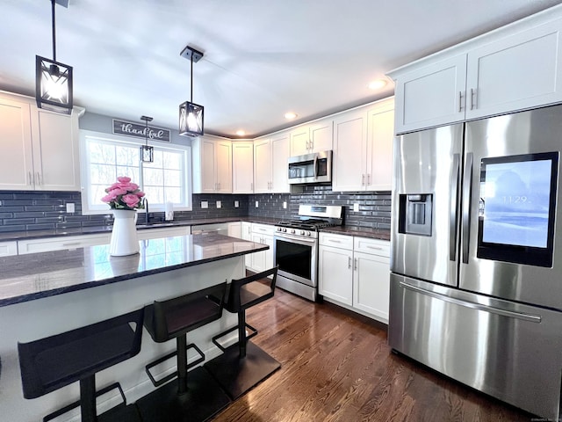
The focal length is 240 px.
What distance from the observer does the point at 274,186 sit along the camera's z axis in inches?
158

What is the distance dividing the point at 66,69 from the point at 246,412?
88.6 inches

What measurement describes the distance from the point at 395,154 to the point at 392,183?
0.81 ft

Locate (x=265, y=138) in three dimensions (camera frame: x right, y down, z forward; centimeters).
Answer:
(-26, -124, 413)

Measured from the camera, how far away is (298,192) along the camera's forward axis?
387 centimetres

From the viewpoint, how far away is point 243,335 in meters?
1.95

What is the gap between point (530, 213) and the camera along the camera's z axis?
146 cm

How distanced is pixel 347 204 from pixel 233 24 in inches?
96.0

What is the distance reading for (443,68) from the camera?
5.87 ft

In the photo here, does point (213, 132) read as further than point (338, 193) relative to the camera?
Yes

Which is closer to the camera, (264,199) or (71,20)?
(71,20)

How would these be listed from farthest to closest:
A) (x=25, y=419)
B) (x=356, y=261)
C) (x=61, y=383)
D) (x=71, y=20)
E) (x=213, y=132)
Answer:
1. (x=213, y=132)
2. (x=356, y=261)
3. (x=71, y=20)
4. (x=25, y=419)
5. (x=61, y=383)

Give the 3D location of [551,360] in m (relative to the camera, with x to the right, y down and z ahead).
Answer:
(1.60, 0.89, 1.43)

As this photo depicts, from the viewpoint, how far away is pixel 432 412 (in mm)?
1521

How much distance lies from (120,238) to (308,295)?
7.40 ft

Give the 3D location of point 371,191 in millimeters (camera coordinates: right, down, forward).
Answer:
(1083, -238, 2898)

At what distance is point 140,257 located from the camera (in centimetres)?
157

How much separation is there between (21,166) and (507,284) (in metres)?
4.47

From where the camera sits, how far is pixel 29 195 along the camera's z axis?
9.41 feet

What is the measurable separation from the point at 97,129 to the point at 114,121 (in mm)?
245

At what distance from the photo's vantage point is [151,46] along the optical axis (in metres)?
1.82

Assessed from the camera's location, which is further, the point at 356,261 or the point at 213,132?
the point at 213,132

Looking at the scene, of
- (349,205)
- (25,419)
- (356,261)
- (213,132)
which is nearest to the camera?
(25,419)
